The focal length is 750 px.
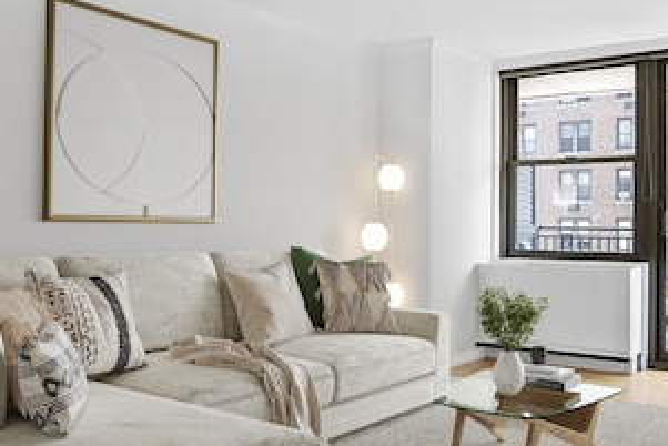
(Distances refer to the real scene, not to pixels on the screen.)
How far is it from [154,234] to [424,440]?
1799 mm

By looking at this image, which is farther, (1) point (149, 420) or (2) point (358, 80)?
(2) point (358, 80)

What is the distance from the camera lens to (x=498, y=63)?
605 centimetres

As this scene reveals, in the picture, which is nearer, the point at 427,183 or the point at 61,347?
the point at 61,347

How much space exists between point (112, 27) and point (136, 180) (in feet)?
2.56

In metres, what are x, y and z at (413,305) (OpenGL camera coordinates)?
(0.59, -0.60, -5.46)

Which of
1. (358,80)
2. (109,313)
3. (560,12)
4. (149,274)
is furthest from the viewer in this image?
(358,80)

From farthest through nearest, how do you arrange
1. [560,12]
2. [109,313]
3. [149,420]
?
1. [560,12]
2. [109,313]
3. [149,420]

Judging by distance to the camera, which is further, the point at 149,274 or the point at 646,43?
the point at 646,43

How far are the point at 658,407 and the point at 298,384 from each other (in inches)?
89.1

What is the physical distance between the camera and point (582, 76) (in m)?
5.77

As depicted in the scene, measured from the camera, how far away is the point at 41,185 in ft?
12.0

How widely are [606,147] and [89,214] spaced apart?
150 inches

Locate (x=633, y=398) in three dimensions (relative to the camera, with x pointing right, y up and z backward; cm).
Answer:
(183, -107, -448)

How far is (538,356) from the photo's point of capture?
3398 mm

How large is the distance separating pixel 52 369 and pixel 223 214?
2.28 m

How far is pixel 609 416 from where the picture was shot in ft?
13.3

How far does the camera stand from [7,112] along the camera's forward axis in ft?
11.6

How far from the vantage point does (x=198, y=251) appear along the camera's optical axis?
168 inches

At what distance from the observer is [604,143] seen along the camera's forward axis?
566 cm

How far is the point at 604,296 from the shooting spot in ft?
17.4

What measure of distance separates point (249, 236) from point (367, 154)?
131 centimetres

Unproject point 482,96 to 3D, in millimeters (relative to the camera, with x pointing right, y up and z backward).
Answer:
(1212, 1022, -6016)
